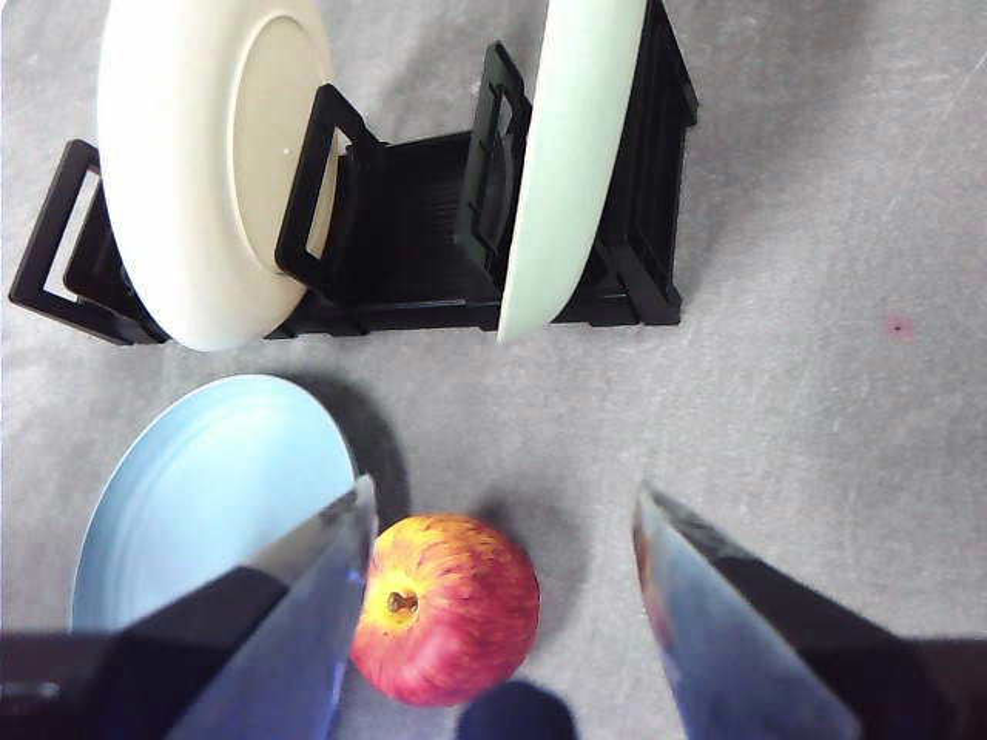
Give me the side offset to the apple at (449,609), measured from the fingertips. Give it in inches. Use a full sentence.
The lateral offset of the apple at (449,609) from the gripper fingertips is 0.8 in left.

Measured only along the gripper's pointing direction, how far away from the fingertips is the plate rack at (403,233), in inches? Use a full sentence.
Only counting the approach direction, the plate rack at (403,233) is forward of the fingertip plane by 11.1 in.

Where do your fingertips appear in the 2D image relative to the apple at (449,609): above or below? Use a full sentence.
In the 2D image, the fingertips are above the apple at (449,609).

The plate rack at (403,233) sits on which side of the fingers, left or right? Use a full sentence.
To grasp the plate rack at (403,233), the jaws have to slide left.

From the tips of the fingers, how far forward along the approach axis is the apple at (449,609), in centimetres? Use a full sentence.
Only counting the approach direction, the apple at (449,609) is forward of the fingertip plane by 8.2 cm.

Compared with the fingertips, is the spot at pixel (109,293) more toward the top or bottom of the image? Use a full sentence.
The spot at pixel (109,293) is nearer the top of the image than the fingertips.

